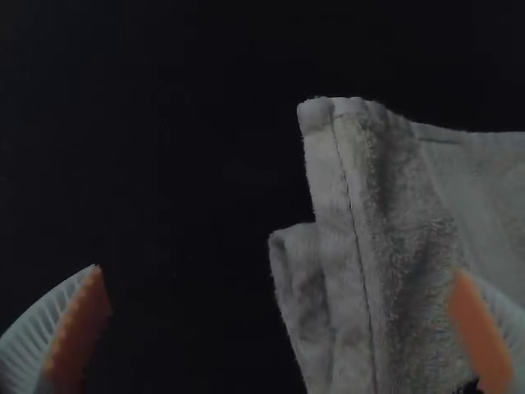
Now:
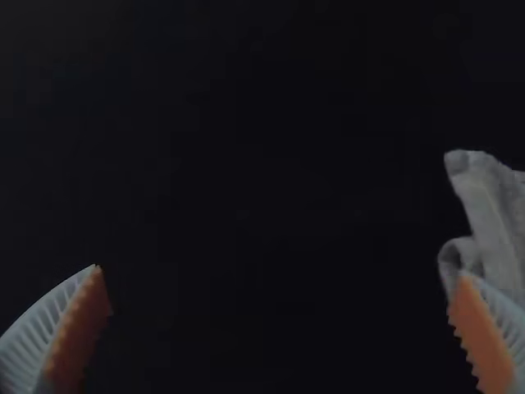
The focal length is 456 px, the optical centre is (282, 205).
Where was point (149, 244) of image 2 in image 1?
[35, 220]
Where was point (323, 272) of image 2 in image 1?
[231, 250]
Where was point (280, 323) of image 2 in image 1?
[177, 315]
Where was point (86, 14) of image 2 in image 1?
out of view
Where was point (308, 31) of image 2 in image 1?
out of view
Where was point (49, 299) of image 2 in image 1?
on the gripper
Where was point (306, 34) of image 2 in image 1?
out of view
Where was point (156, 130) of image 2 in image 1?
[50, 84]
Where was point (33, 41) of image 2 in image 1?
out of view
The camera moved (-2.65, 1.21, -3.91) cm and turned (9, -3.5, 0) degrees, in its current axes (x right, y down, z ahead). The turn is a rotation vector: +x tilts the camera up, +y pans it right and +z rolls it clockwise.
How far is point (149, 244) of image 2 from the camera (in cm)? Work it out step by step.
In image 1: (35, 220)
Lens distortion: too large to triangulate
Depth by eye ≈ 18.8 cm
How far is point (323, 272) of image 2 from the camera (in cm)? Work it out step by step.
In image 1: (231, 250)
Lens distortion: small
With the camera's turn undone = (231, 250) rotated by (-9, 3.5, 0) degrees = (258, 324)
Parallax in x = 258 - 323 = -65 px
Pixels from centre = 258 - 282 = -24 px
Depth = (focal length · move right - pixels from centre · move ahead) / parallax = (456 · (-2.65) - (-24) · (-3.91)) / (-65) = (-1208.4 - 93.84) / (-65) = -1302.24 / (-65) = 20.0 cm
